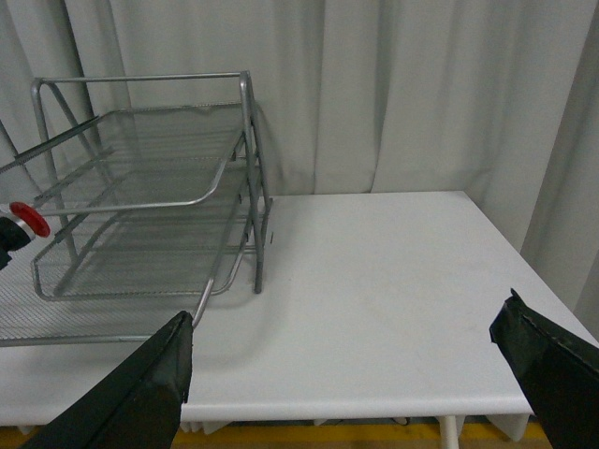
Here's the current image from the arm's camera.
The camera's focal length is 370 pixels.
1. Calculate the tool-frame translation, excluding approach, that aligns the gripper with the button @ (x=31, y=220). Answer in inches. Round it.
Move 10 in left and 4 in down.
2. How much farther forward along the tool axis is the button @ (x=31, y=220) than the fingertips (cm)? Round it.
21 cm.
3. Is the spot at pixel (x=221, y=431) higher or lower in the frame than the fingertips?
In the frame, the spot at pixel (x=221, y=431) appears lower than the fingertips.
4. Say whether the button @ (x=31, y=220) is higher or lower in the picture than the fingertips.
The button @ (x=31, y=220) is higher in the picture.
